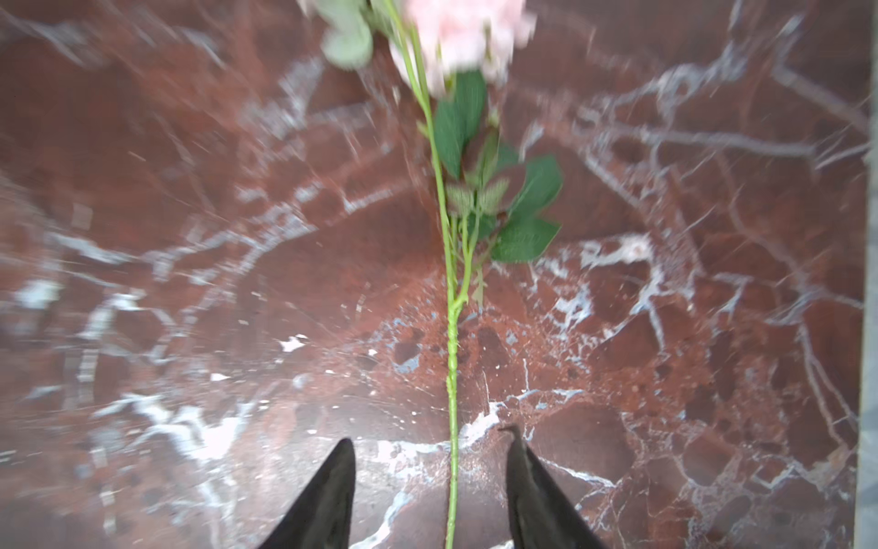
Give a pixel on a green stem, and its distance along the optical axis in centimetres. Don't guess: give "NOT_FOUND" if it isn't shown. (451, 380), 20.6 centimetres
